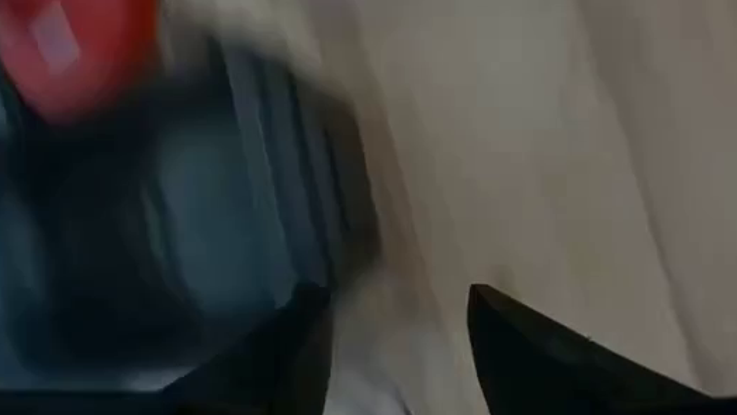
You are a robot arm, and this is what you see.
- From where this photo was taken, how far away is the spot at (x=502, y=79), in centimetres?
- 24.0 cm
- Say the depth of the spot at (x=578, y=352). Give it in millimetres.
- 71 mm
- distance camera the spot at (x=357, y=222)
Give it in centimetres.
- 27.1 cm
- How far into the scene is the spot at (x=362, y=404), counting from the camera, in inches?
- 11.0 in
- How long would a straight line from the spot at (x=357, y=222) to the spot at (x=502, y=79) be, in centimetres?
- 11.2 cm
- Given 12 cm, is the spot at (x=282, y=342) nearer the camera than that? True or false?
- true
